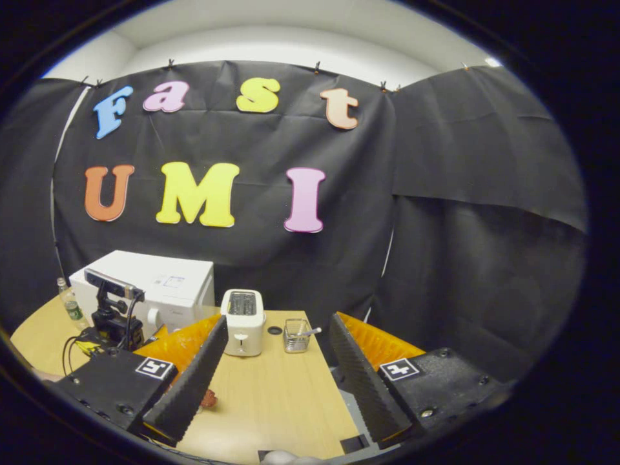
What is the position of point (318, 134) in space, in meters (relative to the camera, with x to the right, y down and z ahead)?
(0.054, -0.498, 0.837)

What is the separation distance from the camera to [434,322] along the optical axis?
1.995 ft

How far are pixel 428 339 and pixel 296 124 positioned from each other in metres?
1.154

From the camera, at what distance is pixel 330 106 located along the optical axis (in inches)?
32.24

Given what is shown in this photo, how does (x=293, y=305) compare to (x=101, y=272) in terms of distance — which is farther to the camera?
(x=293, y=305)

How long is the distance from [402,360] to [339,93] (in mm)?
1143

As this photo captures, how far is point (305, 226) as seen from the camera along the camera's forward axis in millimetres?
870

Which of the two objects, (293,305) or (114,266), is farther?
(293,305)

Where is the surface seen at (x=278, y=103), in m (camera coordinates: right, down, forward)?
(-0.113, -0.682, 0.777)

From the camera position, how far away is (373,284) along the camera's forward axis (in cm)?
98.8

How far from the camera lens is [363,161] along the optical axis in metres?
0.889

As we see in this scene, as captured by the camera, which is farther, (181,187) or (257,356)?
(181,187)

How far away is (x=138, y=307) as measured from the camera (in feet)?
1.095

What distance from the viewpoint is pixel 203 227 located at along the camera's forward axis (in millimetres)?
791

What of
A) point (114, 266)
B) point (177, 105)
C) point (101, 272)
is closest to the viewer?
point (101, 272)

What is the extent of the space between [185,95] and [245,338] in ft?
3.856

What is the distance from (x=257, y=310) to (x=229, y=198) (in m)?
0.530

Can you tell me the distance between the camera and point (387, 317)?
87.6 centimetres

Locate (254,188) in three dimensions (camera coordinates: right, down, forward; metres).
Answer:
(-0.225, -0.211, 0.820)

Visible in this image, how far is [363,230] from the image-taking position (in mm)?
929

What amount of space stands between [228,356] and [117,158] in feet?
3.541

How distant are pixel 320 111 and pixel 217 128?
480mm

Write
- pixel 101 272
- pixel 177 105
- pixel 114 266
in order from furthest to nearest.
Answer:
pixel 177 105 → pixel 114 266 → pixel 101 272
